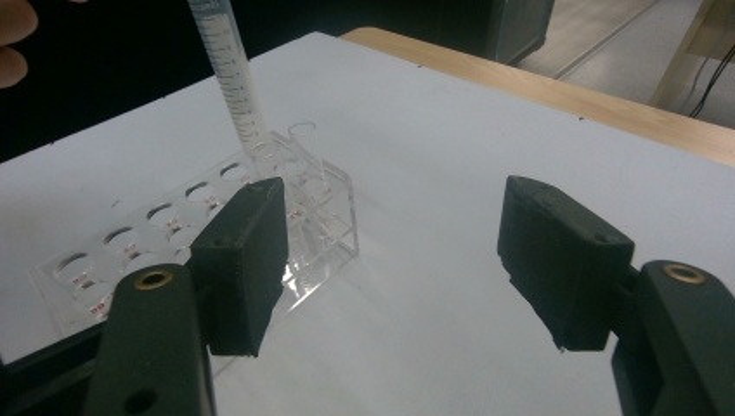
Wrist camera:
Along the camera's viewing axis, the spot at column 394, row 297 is 9.6 inches out.
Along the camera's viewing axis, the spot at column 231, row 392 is 8.2 inches out.
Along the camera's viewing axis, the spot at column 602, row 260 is 2.7 inches out.
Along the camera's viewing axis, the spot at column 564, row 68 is 73.4 inches out.
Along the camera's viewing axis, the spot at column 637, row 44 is 79.4 inches out.
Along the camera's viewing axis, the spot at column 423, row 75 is 18.0 inches out.
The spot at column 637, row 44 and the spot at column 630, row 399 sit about 101.4 inches from each other.
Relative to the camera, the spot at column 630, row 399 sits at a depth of 2.6 inches.
